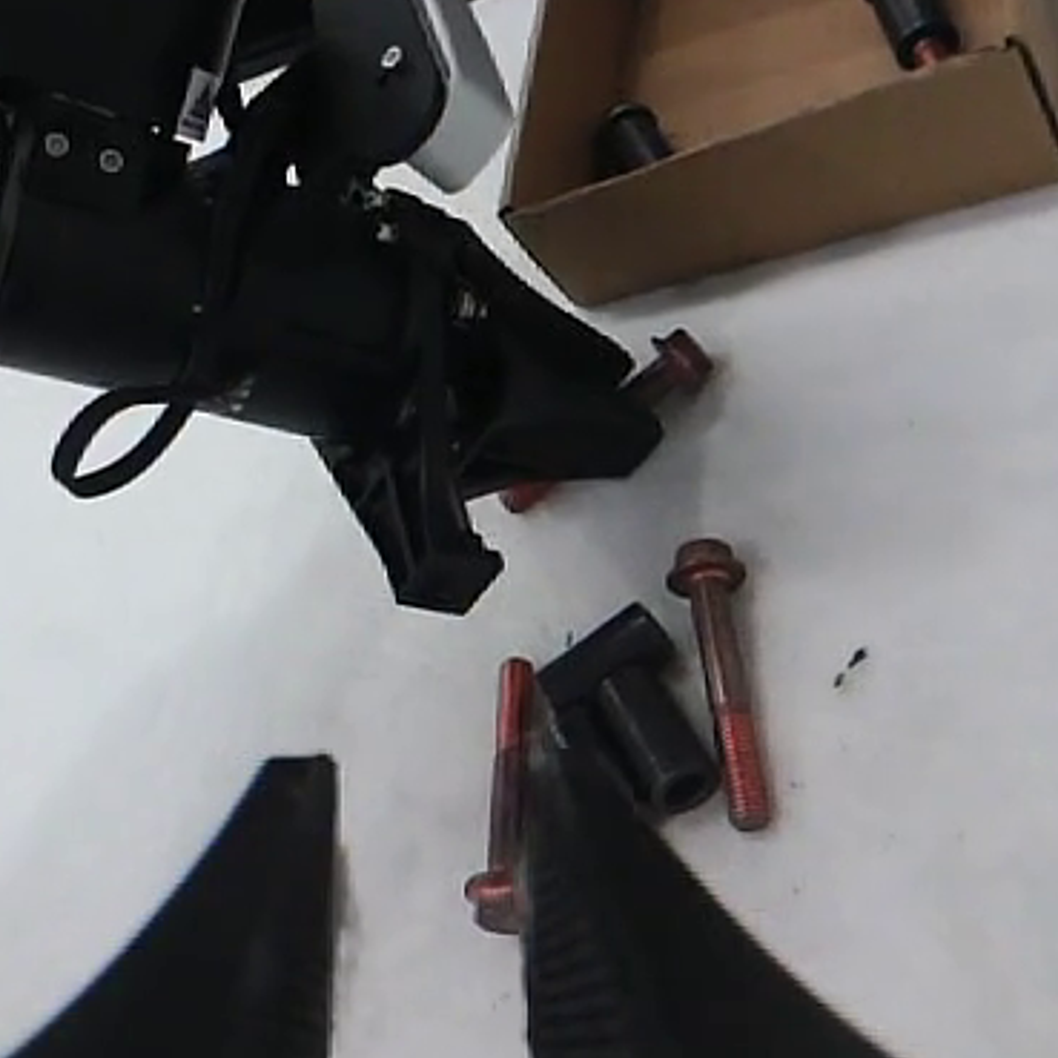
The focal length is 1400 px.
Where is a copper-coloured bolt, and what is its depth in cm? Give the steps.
Position in the image: (491, 887)
Endpoints: (493, 930), (506, 664)
Size in pixels = sqrt((506 - 493)^2 + (930 - 664)^2) = 266 px
Actual size: about 7.1 cm
Distance from the camera = focal length * actual size / size in pixels = 1400 * 7.1 / 266 = 37.4 cm
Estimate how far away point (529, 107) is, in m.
0.45
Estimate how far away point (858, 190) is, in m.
0.39
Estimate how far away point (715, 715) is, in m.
0.34
